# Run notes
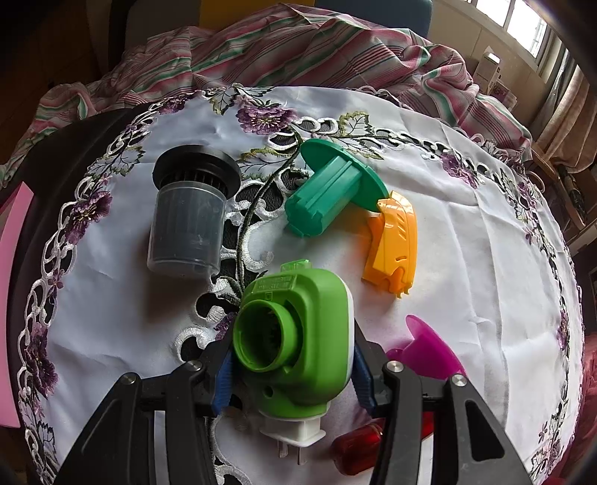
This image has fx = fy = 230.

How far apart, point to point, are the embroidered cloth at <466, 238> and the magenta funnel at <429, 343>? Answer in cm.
13.6

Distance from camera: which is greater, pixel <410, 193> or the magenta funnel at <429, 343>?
pixel <410, 193>

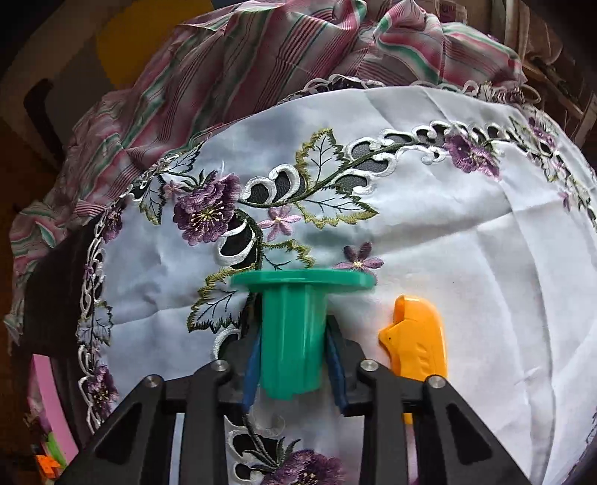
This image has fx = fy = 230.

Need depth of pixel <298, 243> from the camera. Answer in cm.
14.5

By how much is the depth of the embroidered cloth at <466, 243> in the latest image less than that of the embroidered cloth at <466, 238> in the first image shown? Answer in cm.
4.6

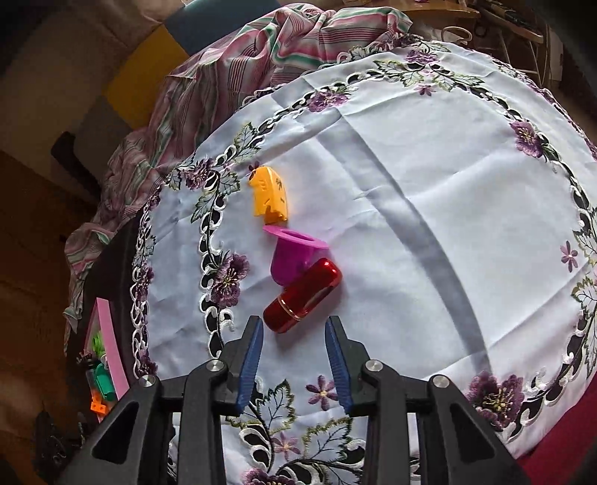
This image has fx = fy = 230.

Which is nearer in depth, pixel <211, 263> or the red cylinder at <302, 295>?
red cylinder at <302, 295>

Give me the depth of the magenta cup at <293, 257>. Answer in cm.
18.6

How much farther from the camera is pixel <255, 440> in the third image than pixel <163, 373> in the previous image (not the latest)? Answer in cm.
3.3

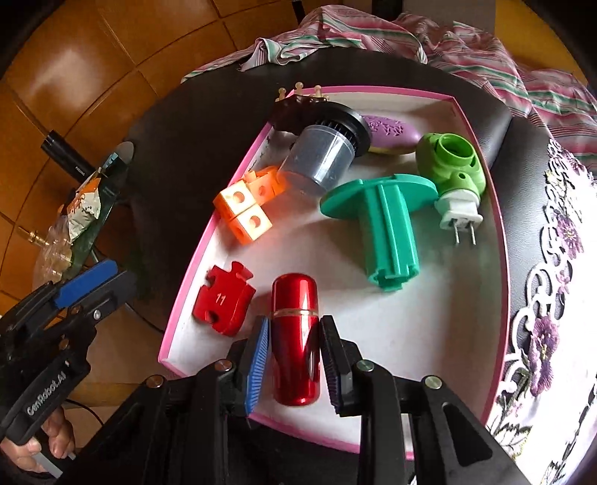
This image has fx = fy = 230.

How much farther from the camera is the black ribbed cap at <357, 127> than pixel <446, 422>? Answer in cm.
9.6

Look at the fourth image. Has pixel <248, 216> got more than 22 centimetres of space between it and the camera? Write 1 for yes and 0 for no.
0

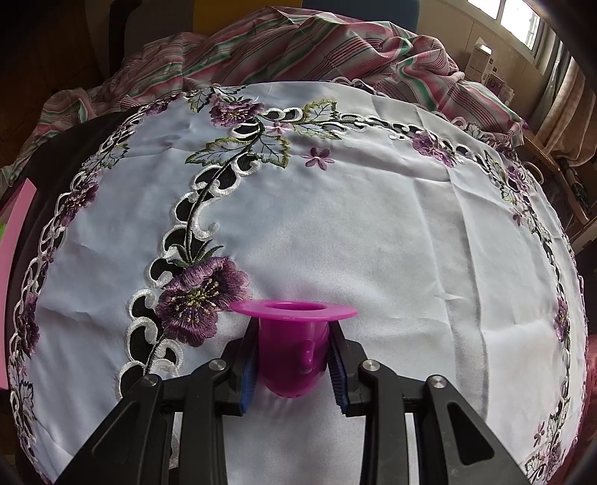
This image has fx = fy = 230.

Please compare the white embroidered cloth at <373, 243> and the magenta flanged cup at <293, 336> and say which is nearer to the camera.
magenta flanged cup

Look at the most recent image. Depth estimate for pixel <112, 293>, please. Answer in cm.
12.1

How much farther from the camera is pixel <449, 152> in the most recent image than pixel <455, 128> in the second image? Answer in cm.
6.8

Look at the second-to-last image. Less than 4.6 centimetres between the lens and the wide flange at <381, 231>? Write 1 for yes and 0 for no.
0

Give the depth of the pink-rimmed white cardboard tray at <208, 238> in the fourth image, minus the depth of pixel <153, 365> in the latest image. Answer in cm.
4.8

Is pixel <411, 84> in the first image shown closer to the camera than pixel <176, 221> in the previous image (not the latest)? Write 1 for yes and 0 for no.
0

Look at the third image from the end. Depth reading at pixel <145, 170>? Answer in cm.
53.6

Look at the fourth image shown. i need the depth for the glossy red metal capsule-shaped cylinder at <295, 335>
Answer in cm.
10.8

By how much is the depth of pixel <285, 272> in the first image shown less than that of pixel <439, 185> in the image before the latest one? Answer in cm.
2.3

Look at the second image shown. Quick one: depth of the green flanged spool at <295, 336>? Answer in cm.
9.6

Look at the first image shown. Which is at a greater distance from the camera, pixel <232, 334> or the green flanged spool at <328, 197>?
green flanged spool at <328, 197>

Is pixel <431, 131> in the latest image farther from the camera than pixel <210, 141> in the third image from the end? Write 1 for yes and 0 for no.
0

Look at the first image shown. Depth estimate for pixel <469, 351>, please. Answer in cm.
12.4

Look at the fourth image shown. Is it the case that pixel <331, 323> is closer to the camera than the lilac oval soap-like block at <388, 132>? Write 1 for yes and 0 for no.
1

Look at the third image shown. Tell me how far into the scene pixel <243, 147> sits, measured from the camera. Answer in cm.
31.7

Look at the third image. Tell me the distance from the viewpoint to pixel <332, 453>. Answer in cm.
13.3

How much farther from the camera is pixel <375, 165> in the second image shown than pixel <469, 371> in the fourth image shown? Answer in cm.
6.2

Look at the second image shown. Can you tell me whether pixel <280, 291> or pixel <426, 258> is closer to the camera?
pixel <280, 291>

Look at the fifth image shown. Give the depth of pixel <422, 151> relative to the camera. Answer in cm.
20.7

